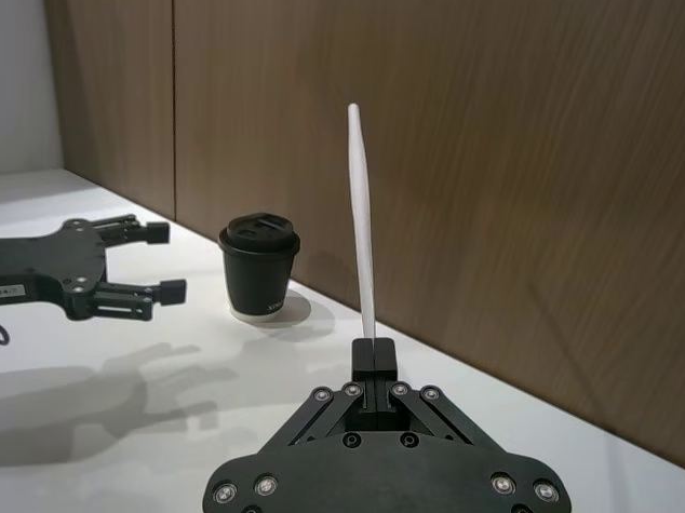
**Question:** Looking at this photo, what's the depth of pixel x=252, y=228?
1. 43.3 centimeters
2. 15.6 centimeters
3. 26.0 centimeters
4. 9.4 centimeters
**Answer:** 1. 43.3 centimeters

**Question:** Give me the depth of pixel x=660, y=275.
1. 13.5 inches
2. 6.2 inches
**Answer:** 1. 13.5 inches

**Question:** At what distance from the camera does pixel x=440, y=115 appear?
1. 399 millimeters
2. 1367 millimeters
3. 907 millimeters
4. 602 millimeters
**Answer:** 1. 399 millimeters

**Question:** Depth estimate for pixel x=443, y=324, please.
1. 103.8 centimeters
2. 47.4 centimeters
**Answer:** 2. 47.4 centimeters

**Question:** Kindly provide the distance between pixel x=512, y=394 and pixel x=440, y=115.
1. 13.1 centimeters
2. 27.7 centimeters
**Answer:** 2. 27.7 centimeters

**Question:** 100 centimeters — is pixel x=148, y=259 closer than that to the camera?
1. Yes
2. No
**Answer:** 1. Yes

